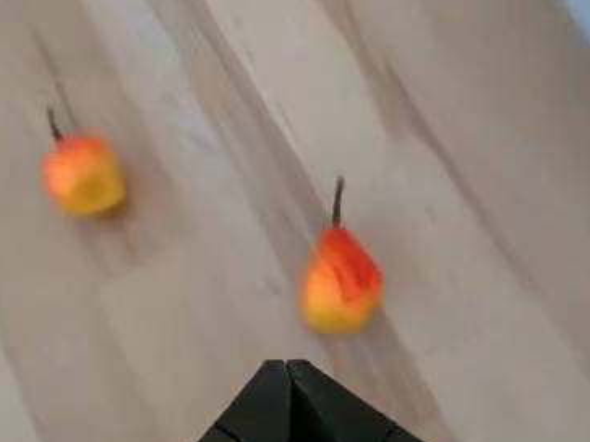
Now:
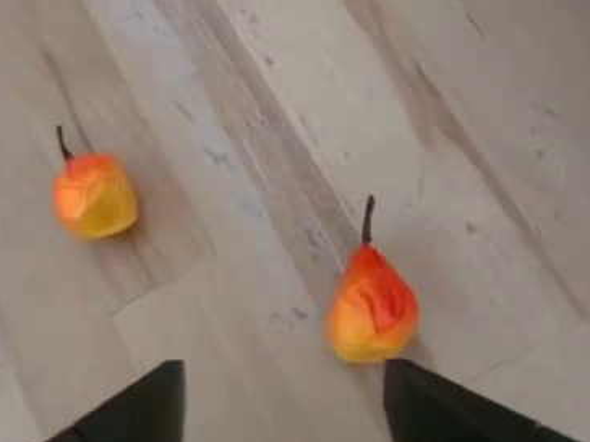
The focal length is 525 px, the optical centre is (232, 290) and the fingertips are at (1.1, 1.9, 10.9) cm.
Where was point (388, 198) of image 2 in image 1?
[355, 181]
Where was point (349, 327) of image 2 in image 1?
[319, 299]
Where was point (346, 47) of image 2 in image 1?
[321, 45]
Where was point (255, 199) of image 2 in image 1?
[234, 182]
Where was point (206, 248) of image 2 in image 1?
[189, 227]
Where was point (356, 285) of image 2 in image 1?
[326, 260]
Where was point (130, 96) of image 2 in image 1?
[120, 85]
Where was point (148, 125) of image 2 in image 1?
[136, 112]
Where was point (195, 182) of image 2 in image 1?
[178, 165]
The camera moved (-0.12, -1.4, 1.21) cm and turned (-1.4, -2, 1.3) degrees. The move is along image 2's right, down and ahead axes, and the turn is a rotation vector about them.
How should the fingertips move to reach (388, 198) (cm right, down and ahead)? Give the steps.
Same point in image 1: (355, 181)
Lens distortion: small
Corrected for the turn = (355, 181) rotated by (1.4, 2, -1.3) degrees = (373, 164)
Shift in y = 164 - 198 = -34 px
Pixels from centre = 164 - 290 = -126 px
Depth = (focal length * move down - pixels from centre * move ahead) / shift = (525 * (-1.4) - (-126) * 1.21) / (-34) = (-735 - (-152.46)) / (-34) = -582.54 / (-34) = 17.1 cm
Right of the camera = (x - centre x) * depth / focal length = (388 - 232) * 17.1 / 525 = 5.1 cm
Down from the camera = (y - centre y) * depth / focal length = (198 - 290) * 17.1 / 525 = -3.0 cm
From the fingertips = (right, down, depth) - fingertips = (5.1, -3.0, 17.1) - (1.1, 1.9, 10.9) = (4.0, -4.9, 6.2) cm
Between the fingers? no
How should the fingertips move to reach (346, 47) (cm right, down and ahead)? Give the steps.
Same point in image 1: (321, 45)
Lens distortion: small
Corrected for the turn = (321, 45) rotated by (1.4, 2, -1.3) degrees = (335, 25)
Shift in y = 25 - 47 = -22 px
Pixels from centre = 25 - 290 = -265 px
Depth = (focal length * move down - pixels from centre * move ahead) / shift = (525 * (-1.4) - (-265) * 1.21) / (-22) = (-735 - (-320.65)) / (-22) = -414.35 / (-22) = 18.8 cm
Right of the camera = (x - centre x) * depth / focal length = (346 - 232) * 18.8 / 525 = 4.1 cm
Down from the camera = (y - centre y) * depth / focal length = (47 - 290) * 18.8 / 525 = -8.7 cm
From the fingertips = (right, down, depth) - fingertips = (4.1, -8.7, 18.8) - (1.1, 1.9, 10.9) = (3.0, -10.6, 7.9) cm
Between the fingers? no
